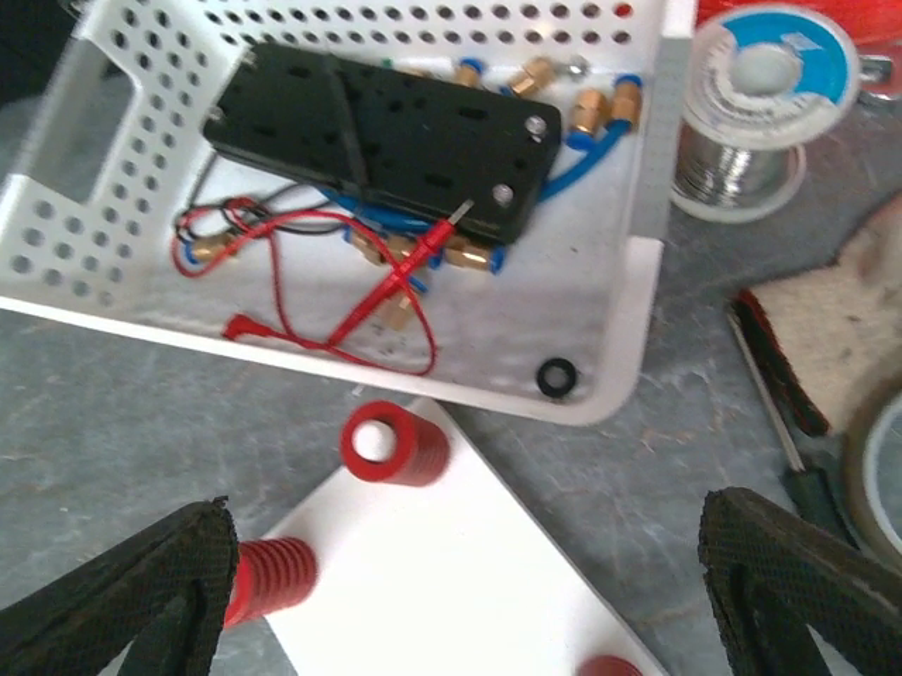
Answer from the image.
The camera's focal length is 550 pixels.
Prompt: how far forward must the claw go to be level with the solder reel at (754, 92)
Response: approximately 15.7 centimetres

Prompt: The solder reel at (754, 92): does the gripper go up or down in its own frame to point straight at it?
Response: up

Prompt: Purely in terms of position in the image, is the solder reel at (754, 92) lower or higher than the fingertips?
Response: higher

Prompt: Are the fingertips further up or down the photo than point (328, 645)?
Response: up

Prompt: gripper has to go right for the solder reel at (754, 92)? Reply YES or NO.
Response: YES

